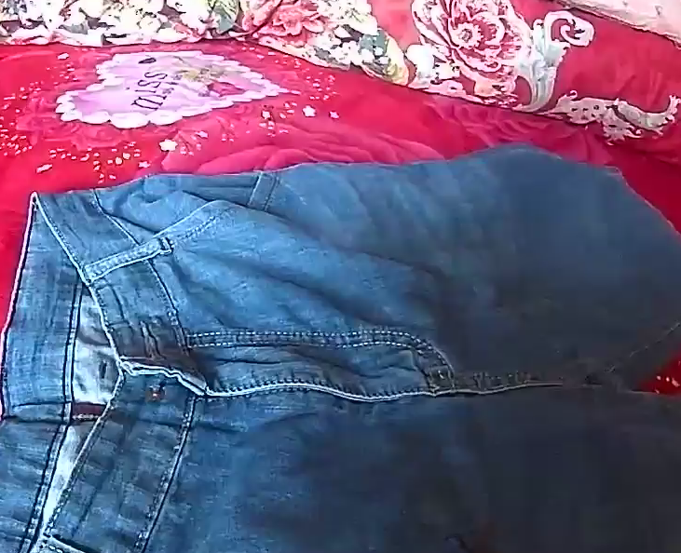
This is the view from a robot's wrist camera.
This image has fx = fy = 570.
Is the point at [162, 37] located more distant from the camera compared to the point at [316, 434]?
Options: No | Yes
Yes
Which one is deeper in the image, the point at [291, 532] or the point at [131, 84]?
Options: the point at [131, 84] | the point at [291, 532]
the point at [131, 84]
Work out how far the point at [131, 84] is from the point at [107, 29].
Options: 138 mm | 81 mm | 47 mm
138 mm
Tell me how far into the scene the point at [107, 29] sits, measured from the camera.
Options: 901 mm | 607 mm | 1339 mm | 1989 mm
607 mm
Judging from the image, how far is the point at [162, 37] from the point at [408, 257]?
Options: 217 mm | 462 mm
462 mm
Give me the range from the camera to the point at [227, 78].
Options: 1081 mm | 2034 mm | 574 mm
574 mm
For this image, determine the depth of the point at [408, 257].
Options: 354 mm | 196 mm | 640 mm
354 mm
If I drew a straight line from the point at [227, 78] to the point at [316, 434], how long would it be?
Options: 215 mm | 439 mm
439 mm
